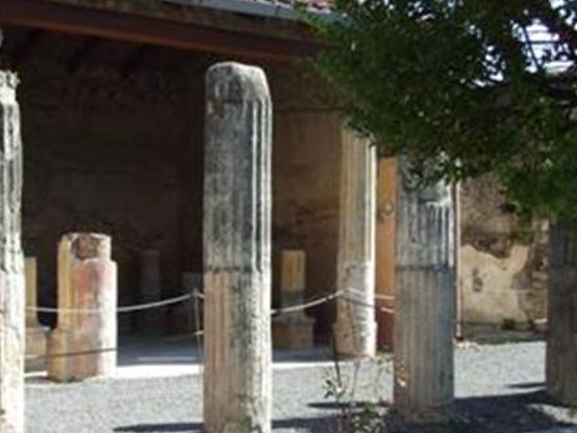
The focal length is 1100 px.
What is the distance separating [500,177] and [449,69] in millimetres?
464

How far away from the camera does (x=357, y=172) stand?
1451cm

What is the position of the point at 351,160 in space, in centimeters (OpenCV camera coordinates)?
(81, -72, 1454)

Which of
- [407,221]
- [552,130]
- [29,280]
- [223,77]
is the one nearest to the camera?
[552,130]

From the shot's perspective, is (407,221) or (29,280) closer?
(407,221)

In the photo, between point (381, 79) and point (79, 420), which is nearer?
point (381, 79)

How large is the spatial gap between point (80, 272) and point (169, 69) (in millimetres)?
8720

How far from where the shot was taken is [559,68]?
306cm

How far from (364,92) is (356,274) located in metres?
11.1

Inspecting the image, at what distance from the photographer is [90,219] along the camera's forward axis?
1915 centimetres

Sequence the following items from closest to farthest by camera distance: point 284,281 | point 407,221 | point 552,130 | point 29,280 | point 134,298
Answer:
point 552,130 → point 407,221 → point 29,280 → point 284,281 → point 134,298

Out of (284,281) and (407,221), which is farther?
(284,281)

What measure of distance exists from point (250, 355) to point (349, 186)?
699cm

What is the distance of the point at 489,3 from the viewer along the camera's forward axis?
2.89 metres

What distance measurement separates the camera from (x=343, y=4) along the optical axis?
3.35 metres

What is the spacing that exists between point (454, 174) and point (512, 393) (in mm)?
8223

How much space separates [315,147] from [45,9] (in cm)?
663

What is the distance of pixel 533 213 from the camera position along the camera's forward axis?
3726mm

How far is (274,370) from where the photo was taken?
42.8 feet

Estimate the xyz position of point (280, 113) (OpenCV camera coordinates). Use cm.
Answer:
(-14, -167, 1814)

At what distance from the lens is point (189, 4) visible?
12739mm

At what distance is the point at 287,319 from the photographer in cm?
1566

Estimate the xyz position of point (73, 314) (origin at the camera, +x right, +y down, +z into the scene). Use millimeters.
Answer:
(-2464, 1123, 12456)
